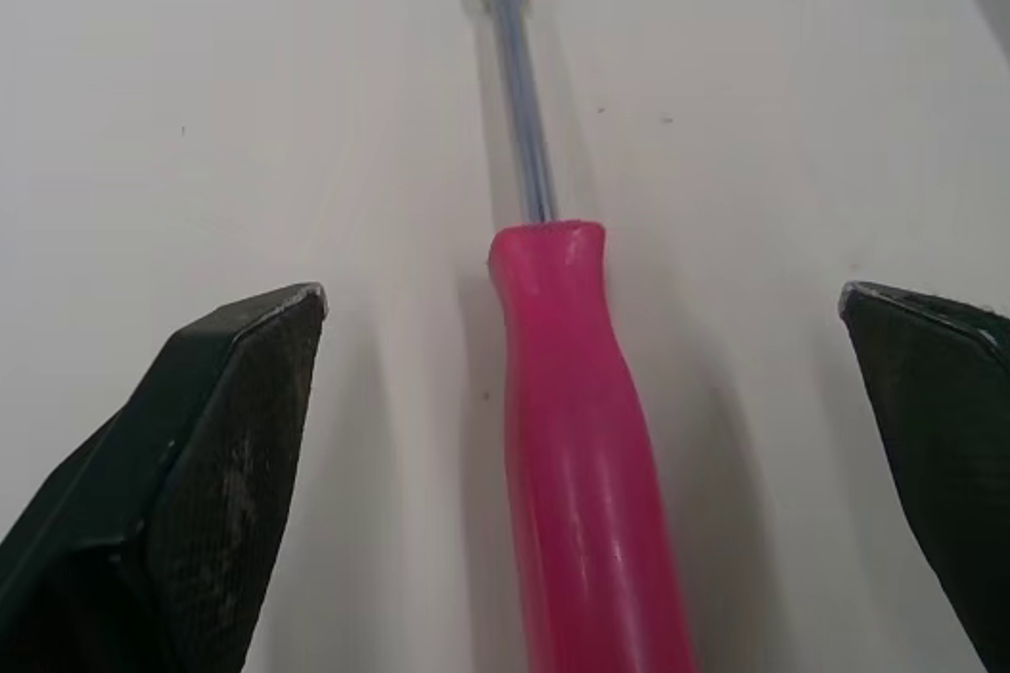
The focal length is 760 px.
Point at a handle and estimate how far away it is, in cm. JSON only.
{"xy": [575, 426], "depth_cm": 9.9}
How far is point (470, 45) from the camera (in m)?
0.149
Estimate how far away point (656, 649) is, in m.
0.089
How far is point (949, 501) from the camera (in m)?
0.077
